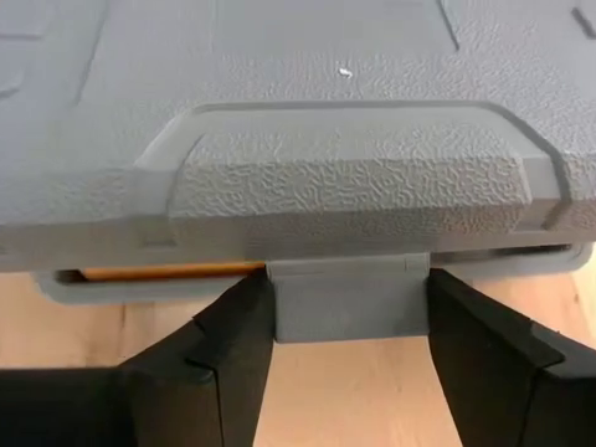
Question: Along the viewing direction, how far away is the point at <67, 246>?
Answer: approx. 9.2 centimetres

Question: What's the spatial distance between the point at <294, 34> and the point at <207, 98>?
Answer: approx. 3.1 centimetres

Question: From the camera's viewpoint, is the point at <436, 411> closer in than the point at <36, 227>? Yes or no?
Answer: no

